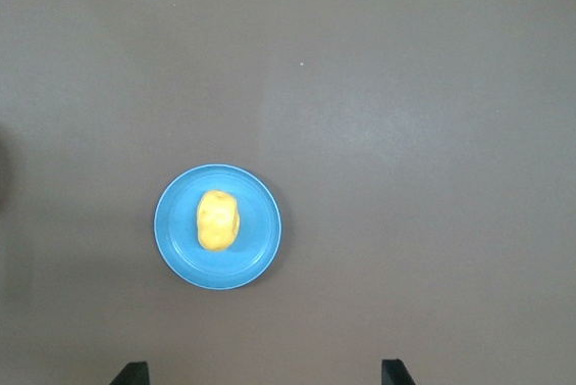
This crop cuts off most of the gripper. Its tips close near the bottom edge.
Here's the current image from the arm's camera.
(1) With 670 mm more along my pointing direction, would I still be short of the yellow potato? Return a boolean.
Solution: false
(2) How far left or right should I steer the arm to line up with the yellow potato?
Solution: 93 mm left
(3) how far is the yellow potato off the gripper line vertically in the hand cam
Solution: 20 mm up
